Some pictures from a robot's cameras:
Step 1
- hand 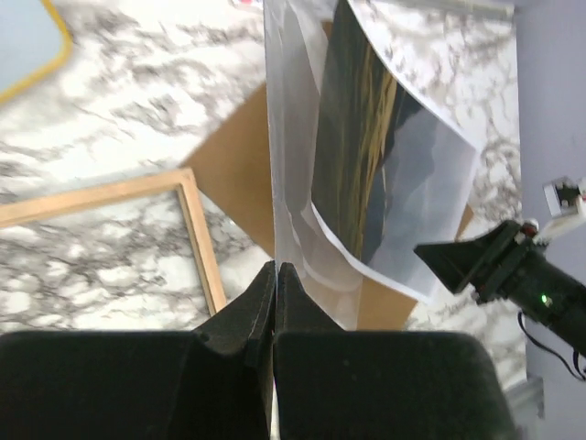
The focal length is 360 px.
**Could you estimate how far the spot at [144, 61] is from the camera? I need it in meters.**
0.382 meters.

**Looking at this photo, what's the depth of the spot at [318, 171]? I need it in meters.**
0.476 meters.

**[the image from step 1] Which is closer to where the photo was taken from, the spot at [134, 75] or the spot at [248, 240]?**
The spot at [134, 75].

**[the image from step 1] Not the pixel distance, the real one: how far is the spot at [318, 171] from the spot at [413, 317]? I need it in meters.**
0.294 meters.

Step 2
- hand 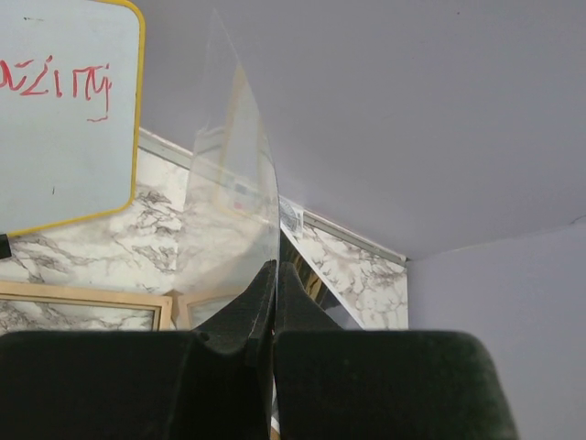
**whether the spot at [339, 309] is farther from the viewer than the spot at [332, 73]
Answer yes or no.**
Yes.

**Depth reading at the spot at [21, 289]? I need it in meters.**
0.428 meters.

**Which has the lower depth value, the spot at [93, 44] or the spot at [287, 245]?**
The spot at [93, 44].

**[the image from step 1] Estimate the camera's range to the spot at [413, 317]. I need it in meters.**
0.583 meters.

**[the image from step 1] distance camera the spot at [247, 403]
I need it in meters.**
0.060 meters.

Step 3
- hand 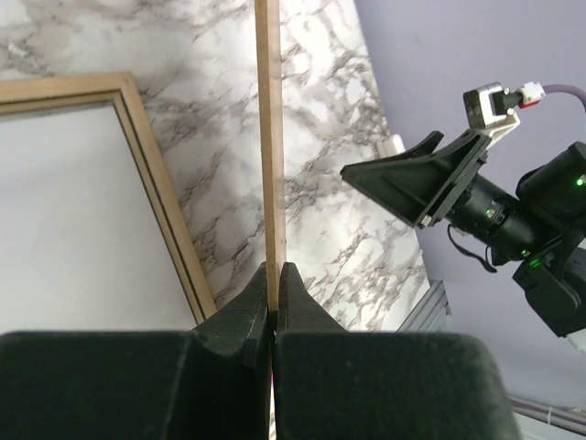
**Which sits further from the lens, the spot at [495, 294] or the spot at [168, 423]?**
The spot at [495, 294].

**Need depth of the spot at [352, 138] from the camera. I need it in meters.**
0.597 meters.

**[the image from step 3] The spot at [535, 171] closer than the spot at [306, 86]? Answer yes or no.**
Yes.

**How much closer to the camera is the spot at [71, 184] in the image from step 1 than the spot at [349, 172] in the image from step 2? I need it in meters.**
0.297 meters.

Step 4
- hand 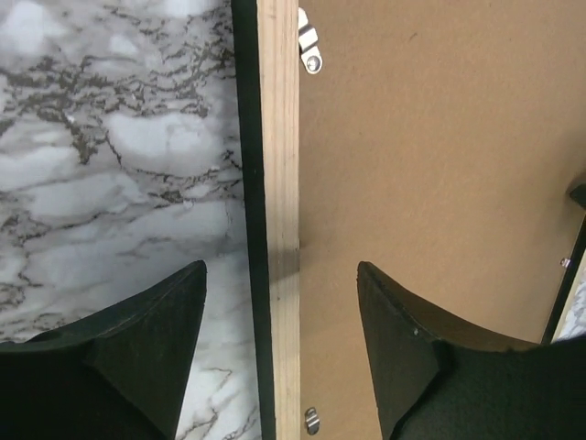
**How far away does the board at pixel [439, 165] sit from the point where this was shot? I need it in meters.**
0.202 meters.

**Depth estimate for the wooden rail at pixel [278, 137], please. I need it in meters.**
0.131 meters.

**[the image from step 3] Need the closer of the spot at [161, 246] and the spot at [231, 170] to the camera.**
The spot at [161, 246].

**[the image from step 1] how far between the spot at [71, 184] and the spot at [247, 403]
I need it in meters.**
0.375 meters.

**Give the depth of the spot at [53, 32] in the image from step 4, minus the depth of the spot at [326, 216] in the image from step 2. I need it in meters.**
-0.735 meters.

